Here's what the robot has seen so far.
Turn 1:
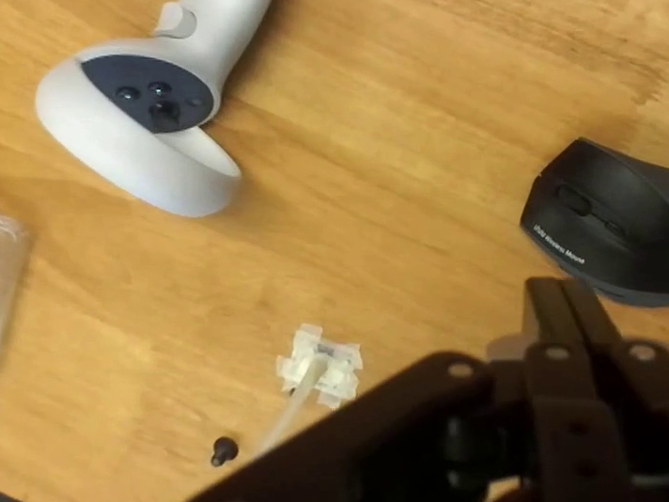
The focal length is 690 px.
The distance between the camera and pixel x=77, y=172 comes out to 16 inches.
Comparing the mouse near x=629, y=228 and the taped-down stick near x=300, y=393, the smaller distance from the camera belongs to the mouse.
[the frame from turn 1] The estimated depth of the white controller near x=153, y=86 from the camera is 13 inches.
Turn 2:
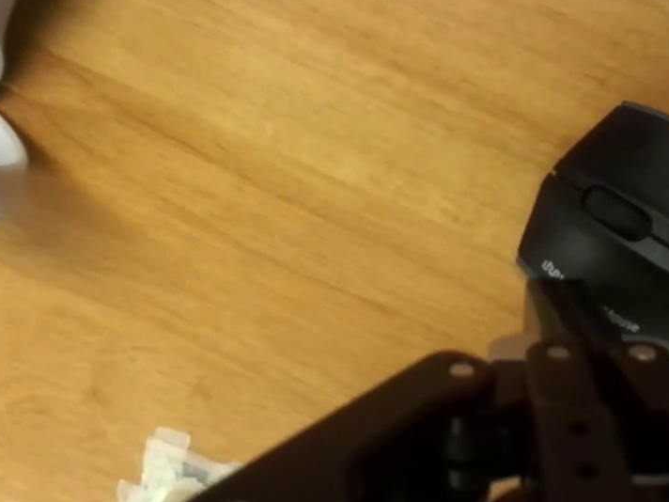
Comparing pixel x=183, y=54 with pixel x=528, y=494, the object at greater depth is pixel x=183, y=54.
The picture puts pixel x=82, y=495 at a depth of 10 inches.
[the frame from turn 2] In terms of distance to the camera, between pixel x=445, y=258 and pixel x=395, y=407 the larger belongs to pixel x=445, y=258.
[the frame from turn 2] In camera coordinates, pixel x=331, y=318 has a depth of 9 inches.
